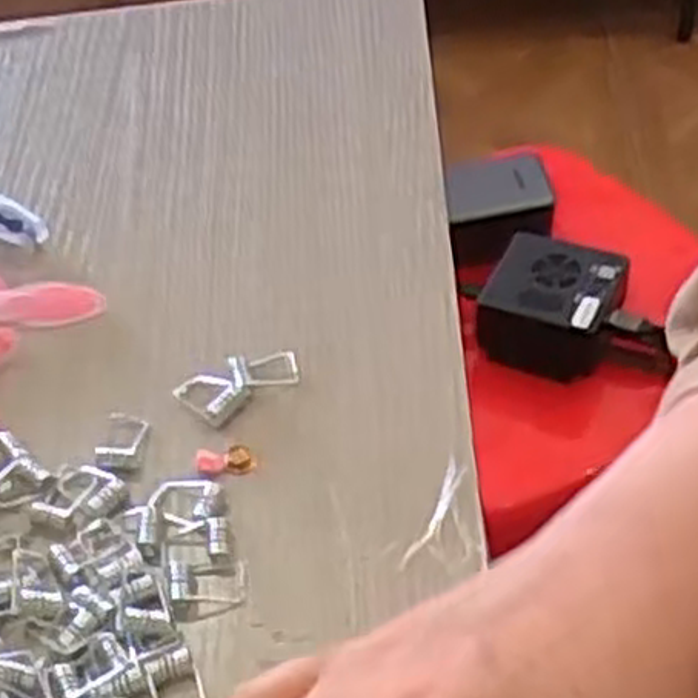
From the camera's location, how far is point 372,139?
1.545 ft

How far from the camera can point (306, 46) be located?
531 mm

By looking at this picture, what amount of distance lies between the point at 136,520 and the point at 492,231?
47.9 centimetres

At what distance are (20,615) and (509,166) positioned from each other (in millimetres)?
559

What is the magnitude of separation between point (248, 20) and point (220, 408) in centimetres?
23.3

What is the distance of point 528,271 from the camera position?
29.36 inches

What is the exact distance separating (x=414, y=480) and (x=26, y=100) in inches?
10.46

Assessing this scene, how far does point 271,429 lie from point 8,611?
103 millimetres

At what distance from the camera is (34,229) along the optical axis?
444 mm

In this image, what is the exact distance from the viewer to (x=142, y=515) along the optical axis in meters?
0.355

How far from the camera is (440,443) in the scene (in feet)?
1.220

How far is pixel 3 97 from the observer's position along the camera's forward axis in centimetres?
51.8

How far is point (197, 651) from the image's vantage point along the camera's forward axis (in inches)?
12.71

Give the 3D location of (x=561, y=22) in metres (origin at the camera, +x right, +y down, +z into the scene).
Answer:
(0.293, -0.448, 1.720)

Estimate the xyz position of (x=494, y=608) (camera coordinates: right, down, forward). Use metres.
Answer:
(0.035, 0.063, 0.274)

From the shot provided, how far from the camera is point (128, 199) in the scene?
18.23 inches

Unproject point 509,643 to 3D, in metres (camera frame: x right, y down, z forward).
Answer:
(0.037, 0.068, 0.261)
